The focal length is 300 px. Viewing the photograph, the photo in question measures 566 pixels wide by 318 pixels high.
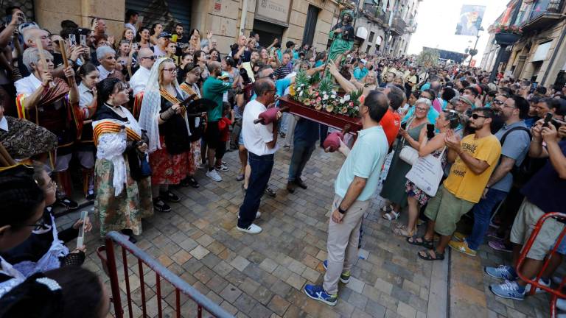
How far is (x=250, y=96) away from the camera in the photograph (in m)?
6.35

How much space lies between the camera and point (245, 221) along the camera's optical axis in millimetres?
4117

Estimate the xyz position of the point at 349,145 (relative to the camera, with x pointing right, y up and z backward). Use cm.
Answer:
(96, 20, -429)

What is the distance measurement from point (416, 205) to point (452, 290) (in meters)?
1.23

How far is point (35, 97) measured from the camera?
10.7ft

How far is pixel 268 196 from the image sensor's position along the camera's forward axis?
17.1 ft

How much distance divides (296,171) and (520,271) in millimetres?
3438

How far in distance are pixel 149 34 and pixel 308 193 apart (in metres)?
5.55

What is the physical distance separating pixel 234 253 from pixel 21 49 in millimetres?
4756

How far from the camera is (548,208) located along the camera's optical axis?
342cm

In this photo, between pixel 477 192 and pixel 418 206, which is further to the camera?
pixel 418 206

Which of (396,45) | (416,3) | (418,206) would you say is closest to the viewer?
(418,206)

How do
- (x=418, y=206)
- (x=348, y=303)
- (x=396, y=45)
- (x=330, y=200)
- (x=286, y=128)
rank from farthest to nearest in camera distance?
1. (x=396, y=45)
2. (x=286, y=128)
3. (x=330, y=200)
4. (x=418, y=206)
5. (x=348, y=303)

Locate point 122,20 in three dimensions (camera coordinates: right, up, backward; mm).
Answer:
(-3972, 3424, -7402)

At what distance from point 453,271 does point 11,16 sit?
24.9ft

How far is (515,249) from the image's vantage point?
4055mm

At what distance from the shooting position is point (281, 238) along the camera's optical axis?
4188 millimetres

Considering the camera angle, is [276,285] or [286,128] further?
[286,128]

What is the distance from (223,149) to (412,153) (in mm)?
3187

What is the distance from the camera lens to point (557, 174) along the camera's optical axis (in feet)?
11.1

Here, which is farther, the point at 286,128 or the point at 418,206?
the point at 286,128

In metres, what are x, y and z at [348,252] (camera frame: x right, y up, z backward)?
(0.74, -1.07, -3.41)

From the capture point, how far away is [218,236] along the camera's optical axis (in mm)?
4027
